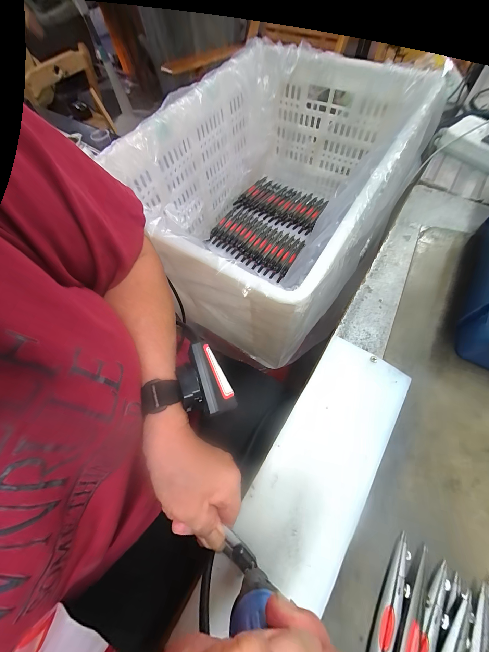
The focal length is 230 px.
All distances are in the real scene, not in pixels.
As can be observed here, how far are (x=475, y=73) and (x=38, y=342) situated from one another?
0.952 meters

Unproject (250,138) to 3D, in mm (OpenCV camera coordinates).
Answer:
(13, -415, 513)

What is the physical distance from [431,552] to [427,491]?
0.045 meters

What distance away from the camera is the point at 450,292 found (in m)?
0.302

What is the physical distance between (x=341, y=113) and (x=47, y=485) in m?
0.646

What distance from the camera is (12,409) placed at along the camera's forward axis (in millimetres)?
120

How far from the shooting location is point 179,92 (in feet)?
1.222

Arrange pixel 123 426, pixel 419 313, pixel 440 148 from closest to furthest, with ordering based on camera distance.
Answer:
pixel 123 426
pixel 419 313
pixel 440 148

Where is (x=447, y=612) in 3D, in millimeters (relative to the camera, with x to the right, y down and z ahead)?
(160, 225, 182)

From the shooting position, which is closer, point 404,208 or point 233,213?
point 404,208

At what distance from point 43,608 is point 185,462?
0.113 m

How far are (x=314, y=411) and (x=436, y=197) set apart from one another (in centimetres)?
40.2

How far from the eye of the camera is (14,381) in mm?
118

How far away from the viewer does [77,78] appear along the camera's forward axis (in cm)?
113.9

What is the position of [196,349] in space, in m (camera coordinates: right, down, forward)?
(-0.045, 0.023, 0.219)

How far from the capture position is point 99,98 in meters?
1.179

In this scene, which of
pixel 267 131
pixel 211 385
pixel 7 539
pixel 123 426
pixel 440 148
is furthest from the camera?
pixel 267 131

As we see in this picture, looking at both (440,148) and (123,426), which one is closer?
(123,426)

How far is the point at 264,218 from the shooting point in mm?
575

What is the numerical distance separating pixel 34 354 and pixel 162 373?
0.332 feet

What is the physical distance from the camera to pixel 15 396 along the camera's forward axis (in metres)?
0.120

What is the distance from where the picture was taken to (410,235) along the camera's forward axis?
1.128 feet

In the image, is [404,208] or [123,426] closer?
[123,426]
